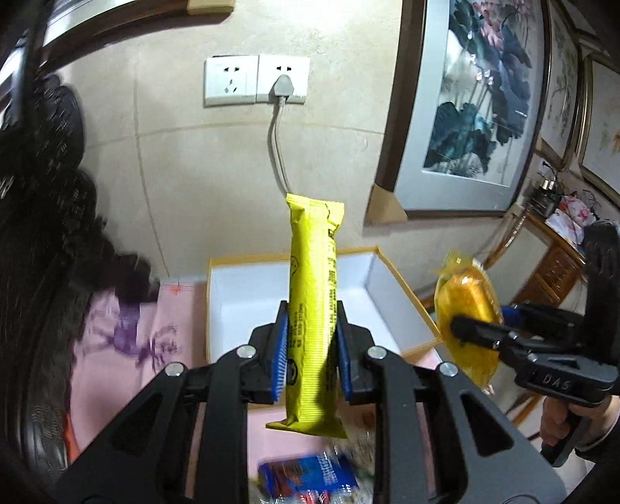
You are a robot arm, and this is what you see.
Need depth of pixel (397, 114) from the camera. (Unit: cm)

39.1 cm or so.

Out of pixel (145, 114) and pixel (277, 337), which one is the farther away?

Pixel (145, 114), I'd say.

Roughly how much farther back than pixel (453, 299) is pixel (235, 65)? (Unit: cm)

It's 14.9 cm deeper.

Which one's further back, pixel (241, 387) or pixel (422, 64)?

Pixel (422, 64) lies farther out.

